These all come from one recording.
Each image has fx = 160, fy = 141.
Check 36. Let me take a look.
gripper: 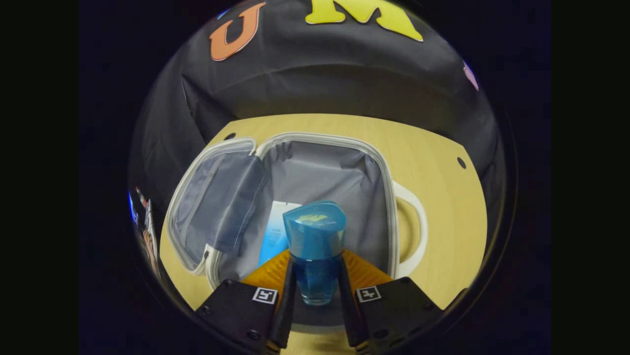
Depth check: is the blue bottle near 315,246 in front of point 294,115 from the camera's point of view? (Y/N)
Y

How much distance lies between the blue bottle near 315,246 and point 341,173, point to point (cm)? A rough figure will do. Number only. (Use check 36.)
21

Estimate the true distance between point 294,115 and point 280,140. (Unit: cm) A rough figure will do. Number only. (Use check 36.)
29

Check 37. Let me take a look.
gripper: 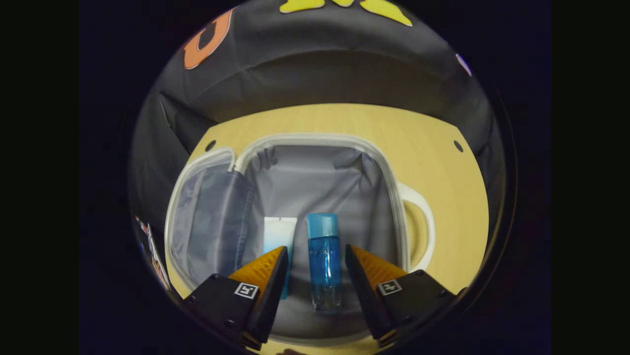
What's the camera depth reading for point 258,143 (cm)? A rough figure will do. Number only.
22

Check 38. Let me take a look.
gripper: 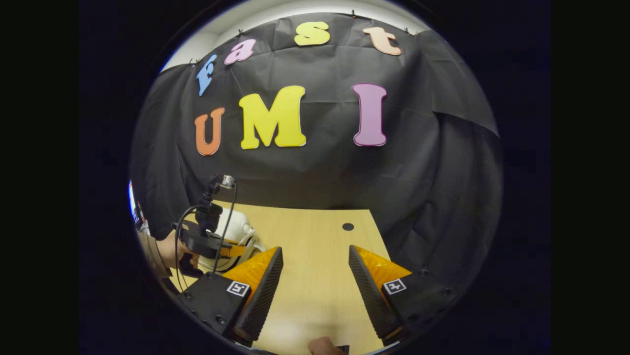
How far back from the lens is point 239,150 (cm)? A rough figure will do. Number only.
77

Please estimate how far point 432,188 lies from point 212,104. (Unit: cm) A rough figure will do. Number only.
143

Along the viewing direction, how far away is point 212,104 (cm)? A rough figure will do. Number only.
68

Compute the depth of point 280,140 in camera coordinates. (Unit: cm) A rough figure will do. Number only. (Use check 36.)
27

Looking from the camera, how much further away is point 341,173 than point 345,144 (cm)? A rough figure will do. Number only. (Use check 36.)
4

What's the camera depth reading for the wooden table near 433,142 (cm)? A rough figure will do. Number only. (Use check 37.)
32

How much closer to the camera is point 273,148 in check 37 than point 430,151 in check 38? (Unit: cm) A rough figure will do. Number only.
44

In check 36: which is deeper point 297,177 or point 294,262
point 297,177

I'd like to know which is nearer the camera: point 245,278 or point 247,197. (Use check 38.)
point 245,278

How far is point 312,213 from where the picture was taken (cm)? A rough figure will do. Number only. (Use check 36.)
10

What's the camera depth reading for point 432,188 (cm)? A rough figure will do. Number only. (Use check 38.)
78

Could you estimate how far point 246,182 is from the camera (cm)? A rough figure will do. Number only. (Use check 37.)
21

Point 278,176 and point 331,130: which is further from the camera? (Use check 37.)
point 331,130

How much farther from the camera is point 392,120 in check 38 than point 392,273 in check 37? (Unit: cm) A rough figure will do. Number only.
53

